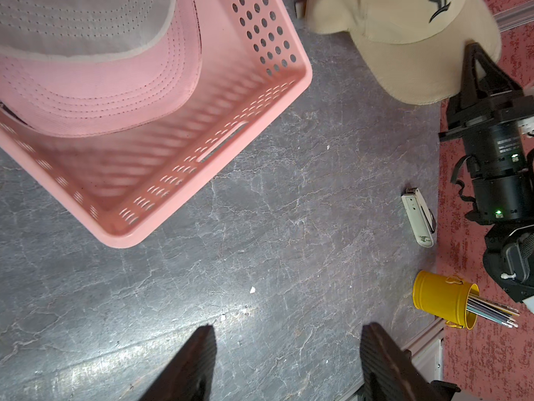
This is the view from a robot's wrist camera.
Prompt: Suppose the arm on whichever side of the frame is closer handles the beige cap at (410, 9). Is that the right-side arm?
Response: yes

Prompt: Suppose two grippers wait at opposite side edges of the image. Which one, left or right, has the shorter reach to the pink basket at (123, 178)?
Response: left

